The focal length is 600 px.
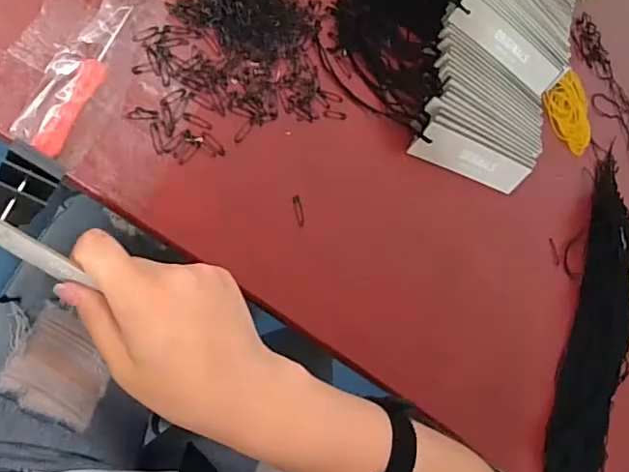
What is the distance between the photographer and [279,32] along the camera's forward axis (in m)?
0.389

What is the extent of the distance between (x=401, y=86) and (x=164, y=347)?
0.278 m

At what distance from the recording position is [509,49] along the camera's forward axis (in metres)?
0.483

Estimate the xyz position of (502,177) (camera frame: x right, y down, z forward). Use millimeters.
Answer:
(166, -45, 491)

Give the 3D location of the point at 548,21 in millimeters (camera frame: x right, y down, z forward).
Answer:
(243, -188, 517)

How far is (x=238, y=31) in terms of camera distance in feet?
1.216

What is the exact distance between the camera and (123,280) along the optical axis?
26.5 cm

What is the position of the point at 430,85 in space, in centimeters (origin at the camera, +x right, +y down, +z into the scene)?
(9.7, -11.2, 45.4)

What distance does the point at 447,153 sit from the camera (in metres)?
0.444

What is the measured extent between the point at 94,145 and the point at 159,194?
0.045 meters

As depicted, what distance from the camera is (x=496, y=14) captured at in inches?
18.24

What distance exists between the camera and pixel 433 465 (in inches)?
13.33

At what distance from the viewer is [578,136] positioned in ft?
1.997

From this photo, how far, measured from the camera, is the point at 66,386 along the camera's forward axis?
44.5 centimetres
